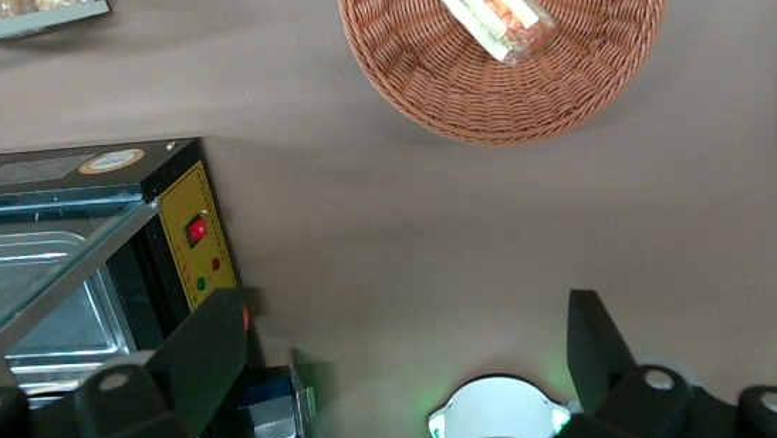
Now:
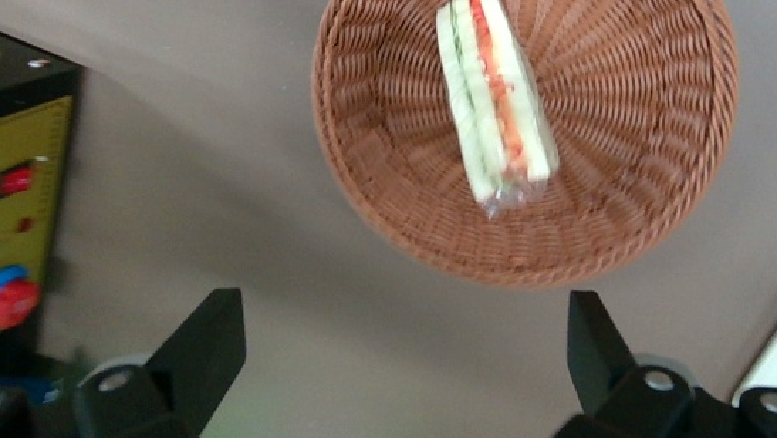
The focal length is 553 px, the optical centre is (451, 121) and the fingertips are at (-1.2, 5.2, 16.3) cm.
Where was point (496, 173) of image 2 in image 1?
[502, 36]
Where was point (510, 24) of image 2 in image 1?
out of view
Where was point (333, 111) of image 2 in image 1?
[379, 68]
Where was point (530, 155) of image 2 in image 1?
[519, 13]
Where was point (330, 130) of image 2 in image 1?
[384, 82]
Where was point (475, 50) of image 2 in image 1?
out of view
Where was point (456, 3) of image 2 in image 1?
out of view
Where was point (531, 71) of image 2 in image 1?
out of view
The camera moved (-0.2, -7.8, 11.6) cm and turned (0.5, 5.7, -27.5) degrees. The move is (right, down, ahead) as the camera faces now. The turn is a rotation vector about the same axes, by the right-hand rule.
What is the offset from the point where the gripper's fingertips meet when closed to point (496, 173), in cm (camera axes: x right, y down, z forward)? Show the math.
Match in image 1: (502, 36)
Lens distortion: small
With the camera's turn undone = (502, 36) rotated by (-0.5, -5.7, 27.5) degrees = (481, 61)
Parallax in y = 61 - 173 = -112 px
Pixels from centre = 61 - 121 = -60 px
Depth = (focal length × move down - pixels from centre × move ahead) / parallax = (553 × (-7.8) - (-60) × 11.6) / (-112) = (-4313.4 - (-696)) / (-112) = -3617.4 / (-112) = 32.3 cm
Right of the camera = (x - centre x) × depth / focal length = (496 - 451) × 32.3 / 553 = 2.6 cm
Down from the camera = (y - centre y) × depth / focal length = (173 - 121) × 32.3 / 553 = 3.0 cm
Offset = (right, down, depth) - fingertips = (2.6, 3.0, 32.3) - (-1.2, 5.2, 16.3) = (3.8, -2.2, 16.0) cm
If I closed now, would that point be between the fingertips? no
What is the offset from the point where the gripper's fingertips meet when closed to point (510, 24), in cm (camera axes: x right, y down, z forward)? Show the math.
Match in image 1: out of view, so can't triangulate
Depth ≈ 37.2 cm
Right of the camera = (x - centre x) × depth / focal length = (510 - 451) × 37.2 / 553 = 4.0 cm
Down from the camera = (y - centre y) × depth / focal length = (24 - 121) × 37.2 / 553 = -6.5 cm
Offset = (right, down, depth) - fingertips = (4.0, -6.5, 37.2) - (-1.2, 5.2, 16.3) = (5.2, -11.7, 20.9) cm
If I closed now, would that point be between the fingertips? no
